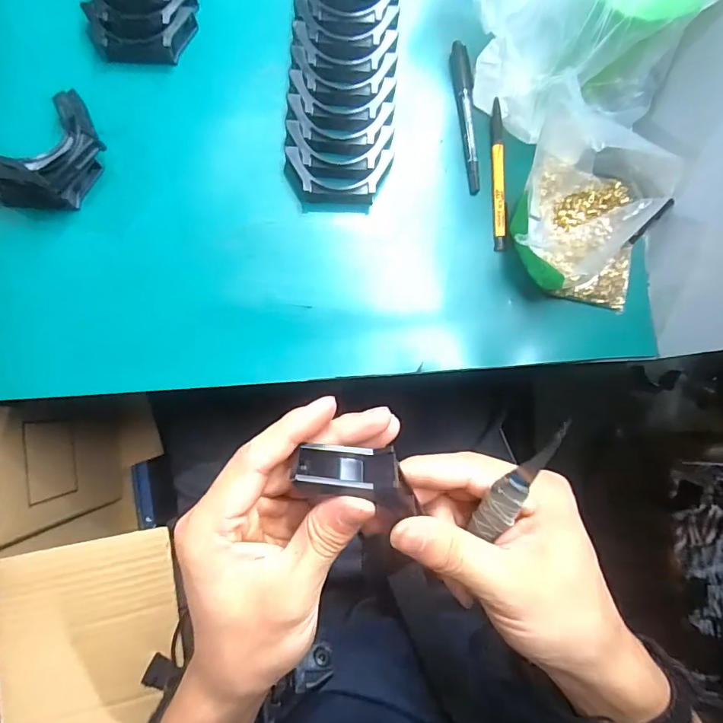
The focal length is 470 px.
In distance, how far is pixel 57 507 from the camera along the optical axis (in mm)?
535

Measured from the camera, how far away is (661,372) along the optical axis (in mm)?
923

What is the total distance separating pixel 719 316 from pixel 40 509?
66.0 cm

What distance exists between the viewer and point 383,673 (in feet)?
1.241

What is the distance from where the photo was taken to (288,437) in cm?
19.7

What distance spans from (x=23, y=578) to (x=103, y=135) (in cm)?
41.0

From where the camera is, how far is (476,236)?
1.372 ft

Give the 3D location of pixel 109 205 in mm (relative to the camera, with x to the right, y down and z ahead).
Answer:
(-218, -135, 406)

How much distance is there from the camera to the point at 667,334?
1.319 feet

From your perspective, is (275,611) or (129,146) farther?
(129,146)

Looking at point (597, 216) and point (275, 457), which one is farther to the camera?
point (597, 216)

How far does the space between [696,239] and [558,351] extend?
0.434 feet

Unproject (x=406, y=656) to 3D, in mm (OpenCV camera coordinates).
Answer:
(37, 245, 390)

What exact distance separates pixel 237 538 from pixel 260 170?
12.69 inches

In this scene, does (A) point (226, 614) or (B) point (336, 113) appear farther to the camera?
(B) point (336, 113)

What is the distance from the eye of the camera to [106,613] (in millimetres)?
431

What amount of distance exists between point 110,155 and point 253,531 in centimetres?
36.2

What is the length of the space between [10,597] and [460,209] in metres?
0.541

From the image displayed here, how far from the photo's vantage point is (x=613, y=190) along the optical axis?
411mm

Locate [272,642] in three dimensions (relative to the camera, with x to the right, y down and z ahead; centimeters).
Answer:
(-3.7, 11.8, 19.6)

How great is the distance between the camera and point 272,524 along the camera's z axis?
229 mm
